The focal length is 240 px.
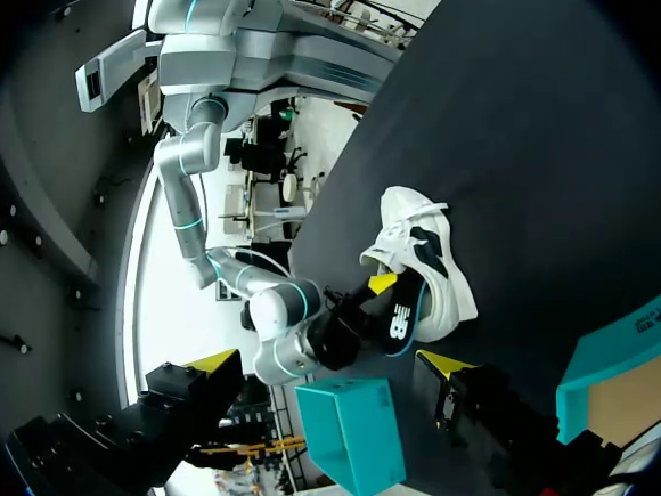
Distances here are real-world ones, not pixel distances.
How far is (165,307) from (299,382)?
214.1cm

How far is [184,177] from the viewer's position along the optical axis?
0.546 m

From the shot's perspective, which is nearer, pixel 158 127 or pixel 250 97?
pixel 250 97

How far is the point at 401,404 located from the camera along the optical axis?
17.37 inches

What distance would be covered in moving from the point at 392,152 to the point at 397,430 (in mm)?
649

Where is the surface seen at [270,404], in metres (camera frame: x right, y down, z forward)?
(-0.684, 1.765, 2.263)

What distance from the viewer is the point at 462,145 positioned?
333 millimetres

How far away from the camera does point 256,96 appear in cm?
67.0

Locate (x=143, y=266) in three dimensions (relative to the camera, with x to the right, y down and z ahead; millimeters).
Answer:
(-2757, 217, 2753)

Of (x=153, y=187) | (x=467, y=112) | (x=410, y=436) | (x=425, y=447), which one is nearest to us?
(x=467, y=112)

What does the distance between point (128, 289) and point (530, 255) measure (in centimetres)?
353.6

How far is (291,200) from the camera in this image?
107.51 inches

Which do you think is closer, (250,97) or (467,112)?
(467,112)

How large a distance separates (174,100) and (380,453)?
46.51 inches

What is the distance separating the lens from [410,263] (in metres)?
0.323

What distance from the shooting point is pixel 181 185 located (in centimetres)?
54.8

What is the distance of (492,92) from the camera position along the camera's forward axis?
257mm

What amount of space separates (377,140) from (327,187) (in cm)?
30.6

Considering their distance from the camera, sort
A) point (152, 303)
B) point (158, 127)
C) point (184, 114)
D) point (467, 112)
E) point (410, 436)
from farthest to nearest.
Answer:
point (158, 127)
point (152, 303)
point (184, 114)
point (410, 436)
point (467, 112)

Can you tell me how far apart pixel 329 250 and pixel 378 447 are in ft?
1.998

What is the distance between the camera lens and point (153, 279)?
9.030 ft

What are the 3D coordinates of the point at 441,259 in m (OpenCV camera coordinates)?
(0.171, 0.016, 0.343)

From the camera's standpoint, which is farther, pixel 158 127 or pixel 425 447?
pixel 158 127
